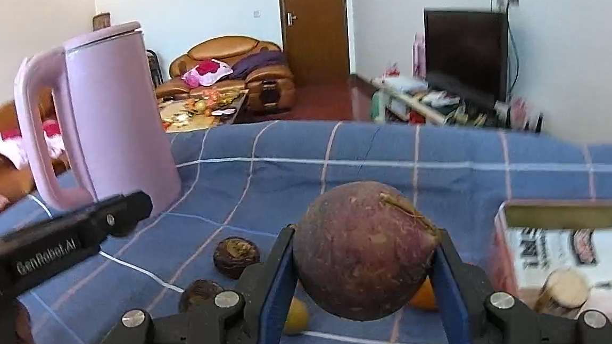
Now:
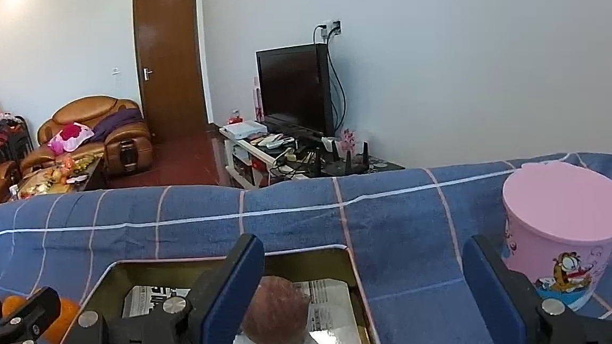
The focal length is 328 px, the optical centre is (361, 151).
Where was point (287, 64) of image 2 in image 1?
[460, 27]
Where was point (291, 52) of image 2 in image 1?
[467, 15]
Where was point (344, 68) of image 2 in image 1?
[519, 36]
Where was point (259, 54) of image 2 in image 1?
[428, 13]
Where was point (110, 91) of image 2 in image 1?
[251, 32]
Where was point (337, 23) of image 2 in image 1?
out of view
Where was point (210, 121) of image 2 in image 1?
[352, 71]
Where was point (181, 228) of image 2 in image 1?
[536, 174]
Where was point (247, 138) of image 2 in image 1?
[409, 92]
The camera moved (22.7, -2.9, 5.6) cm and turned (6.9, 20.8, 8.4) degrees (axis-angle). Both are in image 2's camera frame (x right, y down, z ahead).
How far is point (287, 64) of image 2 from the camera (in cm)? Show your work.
In image 1: (460, 27)
Lens distortion: too large to triangulate
Depth ≈ 169.7 cm
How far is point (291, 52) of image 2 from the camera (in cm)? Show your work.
In image 1: (467, 15)
Lens distortion: too large to triangulate
Depth ≈ 164.2 cm
